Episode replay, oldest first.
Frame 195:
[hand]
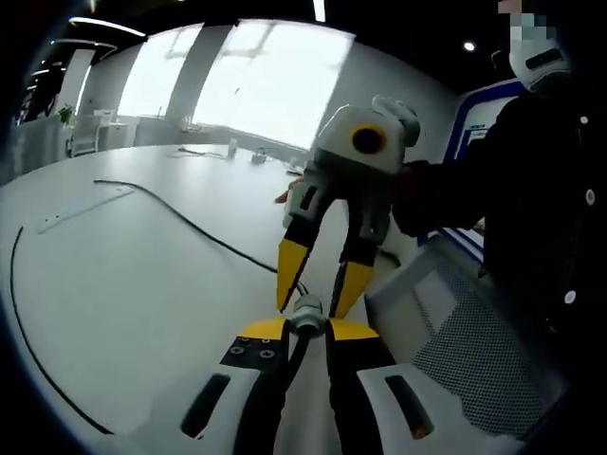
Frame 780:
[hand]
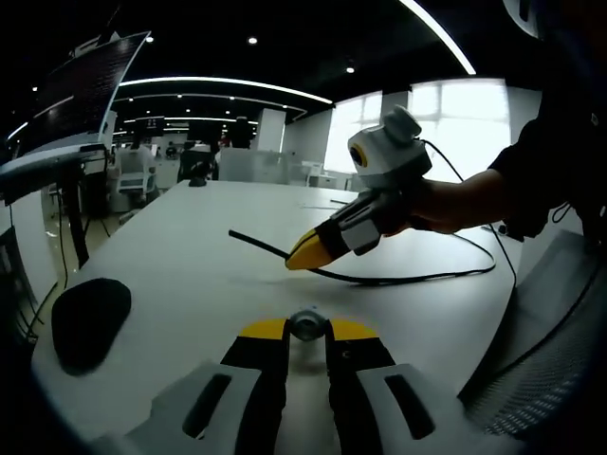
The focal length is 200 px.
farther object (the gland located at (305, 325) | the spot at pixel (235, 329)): spot at pixel (235, 329)
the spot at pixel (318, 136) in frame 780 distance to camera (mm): 5248
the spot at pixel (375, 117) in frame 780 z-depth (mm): 3373
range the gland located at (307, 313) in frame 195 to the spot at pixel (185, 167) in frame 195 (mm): 799
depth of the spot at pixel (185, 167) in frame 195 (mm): 673
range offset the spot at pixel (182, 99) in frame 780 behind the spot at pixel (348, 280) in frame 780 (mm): 4107
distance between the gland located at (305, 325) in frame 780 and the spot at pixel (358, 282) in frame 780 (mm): 140
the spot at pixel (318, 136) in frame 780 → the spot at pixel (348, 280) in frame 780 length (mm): 5685
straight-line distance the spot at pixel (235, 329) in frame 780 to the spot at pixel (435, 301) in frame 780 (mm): 231
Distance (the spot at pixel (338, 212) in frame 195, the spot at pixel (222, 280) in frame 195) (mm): 606
